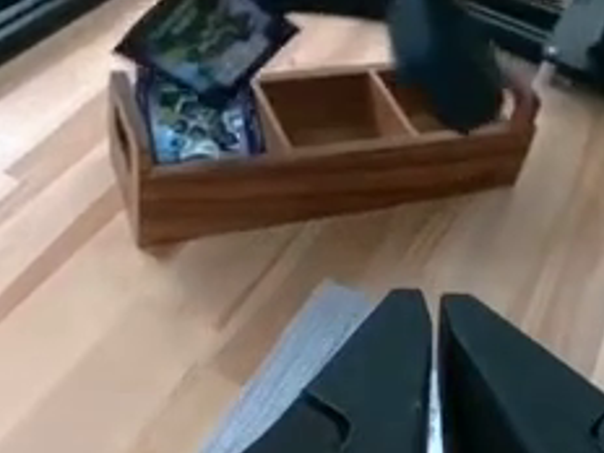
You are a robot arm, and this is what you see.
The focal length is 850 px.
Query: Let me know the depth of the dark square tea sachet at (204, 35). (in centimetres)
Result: 42.4 centimetres.
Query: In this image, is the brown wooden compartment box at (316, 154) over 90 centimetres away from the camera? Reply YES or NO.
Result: NO.
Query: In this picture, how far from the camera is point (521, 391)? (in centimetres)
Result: 7.7 centimetres.
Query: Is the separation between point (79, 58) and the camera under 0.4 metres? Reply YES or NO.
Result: NO.
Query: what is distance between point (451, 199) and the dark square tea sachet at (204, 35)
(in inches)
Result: 7.6 inches.
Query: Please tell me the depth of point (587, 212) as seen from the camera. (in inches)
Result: 21.1 inches.
